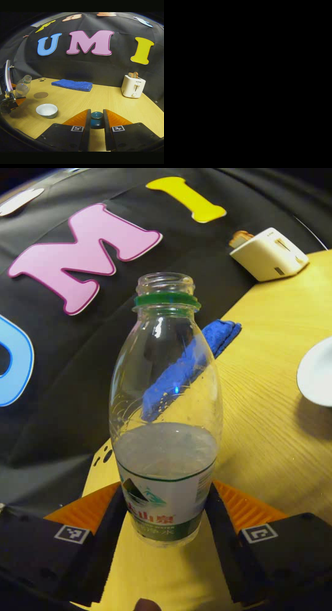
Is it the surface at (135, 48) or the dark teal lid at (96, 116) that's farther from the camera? The surface at (135, 48).
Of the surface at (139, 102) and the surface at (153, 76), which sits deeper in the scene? The surface at (153, 76).
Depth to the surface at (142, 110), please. Around 22 cm.
